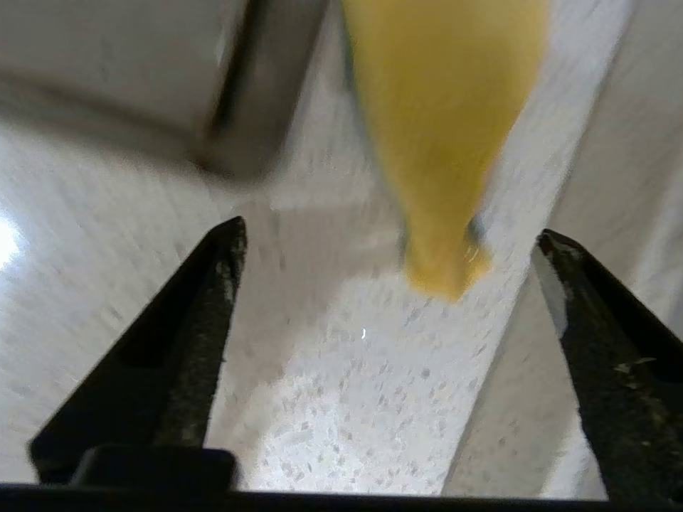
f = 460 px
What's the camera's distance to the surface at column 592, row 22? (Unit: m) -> About 0.168 meters from the camera.
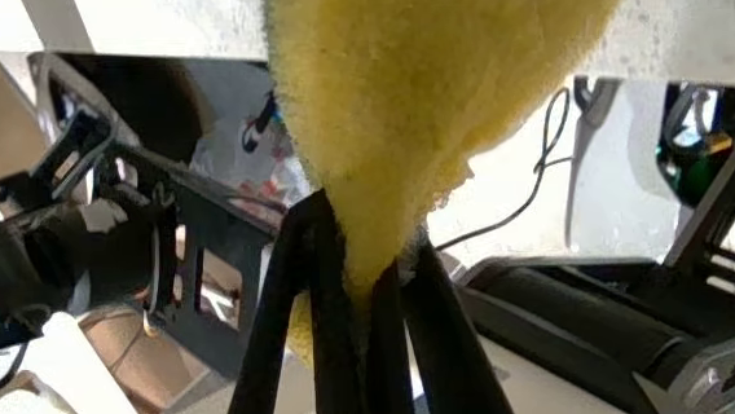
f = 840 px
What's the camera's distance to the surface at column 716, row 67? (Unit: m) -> About 0.261 meters from the camera.
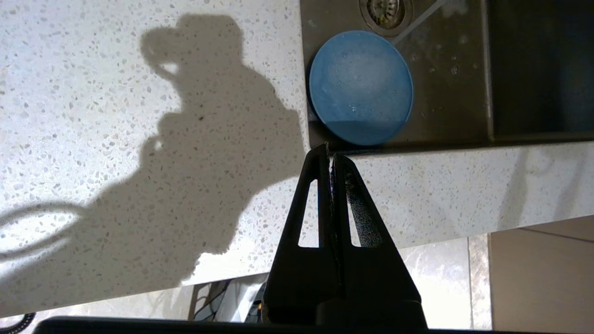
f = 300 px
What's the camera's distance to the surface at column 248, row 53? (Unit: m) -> About 0.268 meters from the camera.
